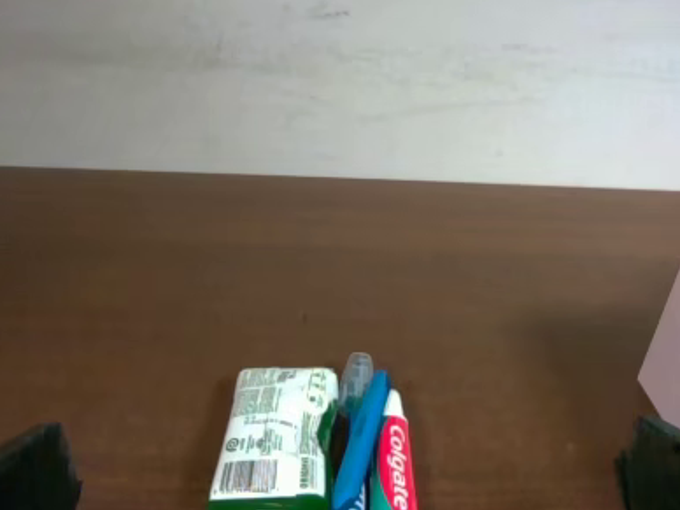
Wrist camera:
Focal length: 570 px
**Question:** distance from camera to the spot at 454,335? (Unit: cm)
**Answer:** about 39.4cm

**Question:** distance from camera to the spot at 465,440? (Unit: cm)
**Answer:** about 31.4cm

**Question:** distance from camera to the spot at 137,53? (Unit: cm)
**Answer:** about 57.1cm

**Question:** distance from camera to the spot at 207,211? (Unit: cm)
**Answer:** about 55.6cm

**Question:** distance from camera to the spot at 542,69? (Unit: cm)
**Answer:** about 55.8cm

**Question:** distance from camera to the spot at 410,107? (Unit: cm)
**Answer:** about 58.5cm

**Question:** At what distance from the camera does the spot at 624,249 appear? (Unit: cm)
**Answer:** about 50.5cm

